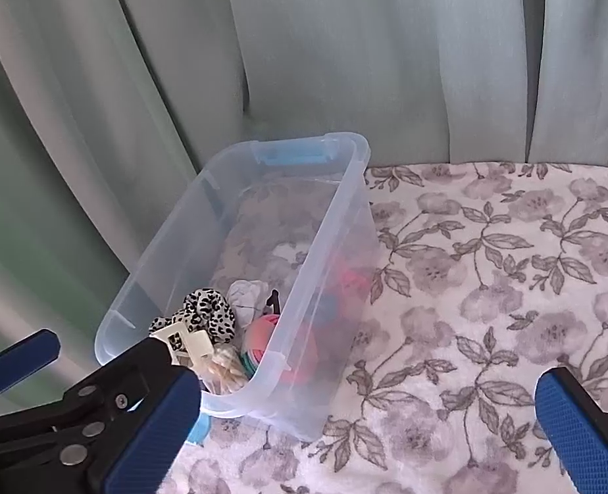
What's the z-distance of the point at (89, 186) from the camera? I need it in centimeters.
43.2
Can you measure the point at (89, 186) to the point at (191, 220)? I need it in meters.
0.135
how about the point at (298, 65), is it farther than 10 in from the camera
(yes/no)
yes
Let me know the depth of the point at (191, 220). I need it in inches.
18.1
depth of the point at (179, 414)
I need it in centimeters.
9.6
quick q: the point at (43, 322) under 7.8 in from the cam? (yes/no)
no
